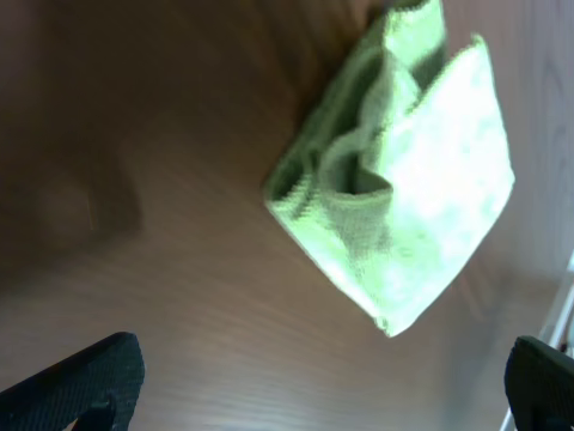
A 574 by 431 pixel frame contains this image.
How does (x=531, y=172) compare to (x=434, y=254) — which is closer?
(x=434, y=254)

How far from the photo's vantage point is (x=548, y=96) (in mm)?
401

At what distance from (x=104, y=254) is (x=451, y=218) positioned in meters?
0.167

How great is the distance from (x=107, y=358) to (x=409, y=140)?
133mm

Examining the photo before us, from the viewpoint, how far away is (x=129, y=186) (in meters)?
0.128

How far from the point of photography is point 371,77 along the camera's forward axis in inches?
6.29

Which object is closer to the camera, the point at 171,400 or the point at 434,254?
the point at 171,400

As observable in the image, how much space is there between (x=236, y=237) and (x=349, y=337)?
128 mm

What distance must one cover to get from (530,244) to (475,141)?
0.434 m

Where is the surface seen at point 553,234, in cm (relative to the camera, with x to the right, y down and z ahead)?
(45.6, 3.2, 62.6)

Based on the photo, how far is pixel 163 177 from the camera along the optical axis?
135 millimetres

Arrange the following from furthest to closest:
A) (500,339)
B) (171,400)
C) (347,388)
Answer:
(500,339) > (347,388) > (171,400)

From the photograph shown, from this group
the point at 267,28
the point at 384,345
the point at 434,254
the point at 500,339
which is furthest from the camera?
the point at 500,339

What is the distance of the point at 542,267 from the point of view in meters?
0.642

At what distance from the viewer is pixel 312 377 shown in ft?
0.768

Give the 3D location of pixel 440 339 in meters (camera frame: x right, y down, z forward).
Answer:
(0.154, 0.124, 0.376)

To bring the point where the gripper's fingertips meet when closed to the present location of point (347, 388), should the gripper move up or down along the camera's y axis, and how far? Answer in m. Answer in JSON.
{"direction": "down", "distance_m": 0.087}

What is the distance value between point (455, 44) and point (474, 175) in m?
0.093

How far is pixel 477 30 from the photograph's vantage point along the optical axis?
9.90 inches

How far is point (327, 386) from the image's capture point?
24.9 centimetres

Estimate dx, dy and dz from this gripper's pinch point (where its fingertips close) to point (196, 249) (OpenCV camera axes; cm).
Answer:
(-4.1, -2.1, 5.7)

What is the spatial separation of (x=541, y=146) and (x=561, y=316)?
3.027ft

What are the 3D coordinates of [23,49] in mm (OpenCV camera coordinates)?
(-65, -41, 101)

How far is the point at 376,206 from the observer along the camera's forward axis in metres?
0.151

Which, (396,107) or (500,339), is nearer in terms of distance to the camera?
(396,107)

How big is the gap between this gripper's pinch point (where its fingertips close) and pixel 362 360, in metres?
0.197

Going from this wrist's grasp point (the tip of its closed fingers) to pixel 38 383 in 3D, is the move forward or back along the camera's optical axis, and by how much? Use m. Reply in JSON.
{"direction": "back", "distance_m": 0.025}
